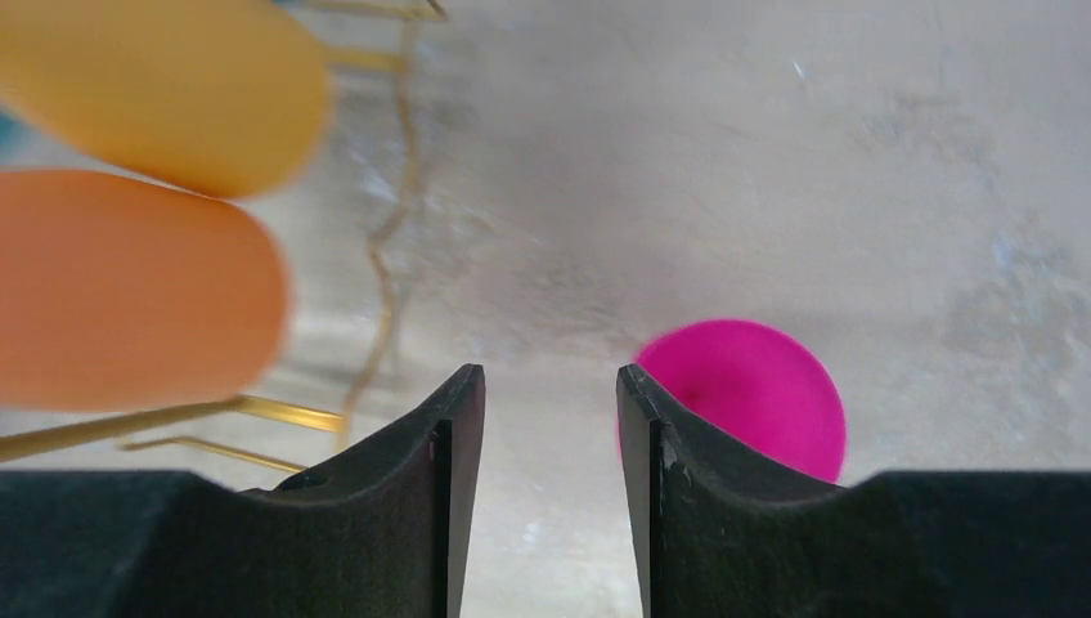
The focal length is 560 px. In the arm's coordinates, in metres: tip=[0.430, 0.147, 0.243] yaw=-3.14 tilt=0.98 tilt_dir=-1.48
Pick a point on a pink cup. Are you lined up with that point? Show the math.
Pink cup: pixel (759, 392)
Spot straight below the gripper: (596, 365)
Error right in the picture ~ 0.071 m
Error up in the picture ~ -0.008 m
Picture right, in the arm's axes = (cos(yaw), sin(yaw)) = (cos(-3.14), sin(-3.14)) = (-1.000, -0.002)
Picture up, in the arm's axes = (-sin(yaw), cos(yaw)) = (0.002, -1.000)
Move = error right * picture right + error up * picture up = 0.071 * (-1.000, -0.002) + (-0.008) * (0.002, -1.000) = (-0.071, 0.008) m
New position = tip + move = (0.430, 0.147) + (-0.071, 0.008) = (0.359, 0.155) m
Distance to move = sqrt((-0.071)**2 + 0.008**2) = 0.071 m
Lined up (within 0.02 m)? 0.071 >= 0.02, so no
